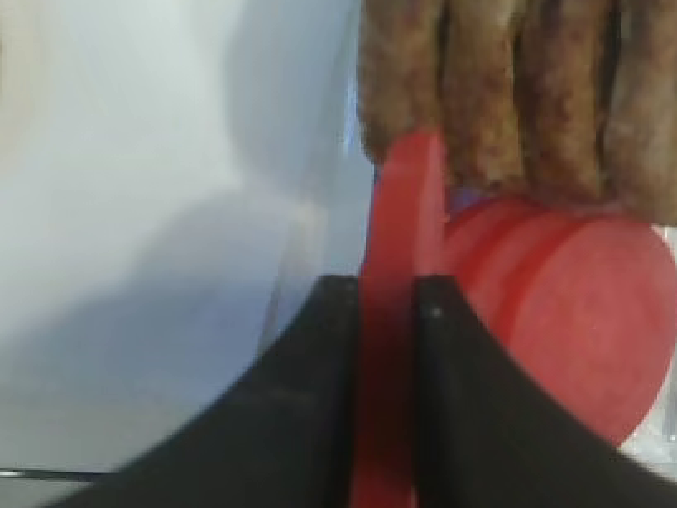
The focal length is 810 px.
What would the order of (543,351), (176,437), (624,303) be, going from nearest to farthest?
(176,437), (543,351), (624,303)

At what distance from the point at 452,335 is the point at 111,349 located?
17.2 cm

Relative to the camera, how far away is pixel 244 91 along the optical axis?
0.778ft

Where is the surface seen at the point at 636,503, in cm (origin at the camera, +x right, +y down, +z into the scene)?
(2.2, 1.9, 6.2)

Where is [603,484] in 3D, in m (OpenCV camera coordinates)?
(0.021, 0.018, 0.066)

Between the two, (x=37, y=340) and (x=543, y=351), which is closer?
(x=543, y=351)

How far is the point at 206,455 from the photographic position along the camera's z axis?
0.238 ft

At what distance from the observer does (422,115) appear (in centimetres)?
17.0

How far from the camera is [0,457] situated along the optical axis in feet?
0.806

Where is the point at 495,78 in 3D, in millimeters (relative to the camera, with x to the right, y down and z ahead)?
(34, -38, 172)

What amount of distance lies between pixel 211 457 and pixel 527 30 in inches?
5.33

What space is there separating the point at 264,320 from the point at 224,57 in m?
0.080

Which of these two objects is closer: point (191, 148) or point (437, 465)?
point (437, 465)

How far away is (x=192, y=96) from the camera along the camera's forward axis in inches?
9.29

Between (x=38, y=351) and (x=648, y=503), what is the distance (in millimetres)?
215

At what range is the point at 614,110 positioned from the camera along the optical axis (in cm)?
18.9

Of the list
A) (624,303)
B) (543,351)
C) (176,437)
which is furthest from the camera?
(624,303)

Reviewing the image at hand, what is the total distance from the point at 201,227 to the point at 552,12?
0.122 m

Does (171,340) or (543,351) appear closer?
(543,351)

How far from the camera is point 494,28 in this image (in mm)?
166

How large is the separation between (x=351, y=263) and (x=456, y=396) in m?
0.168

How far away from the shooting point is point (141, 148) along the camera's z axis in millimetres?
237

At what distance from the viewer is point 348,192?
24.7 cm
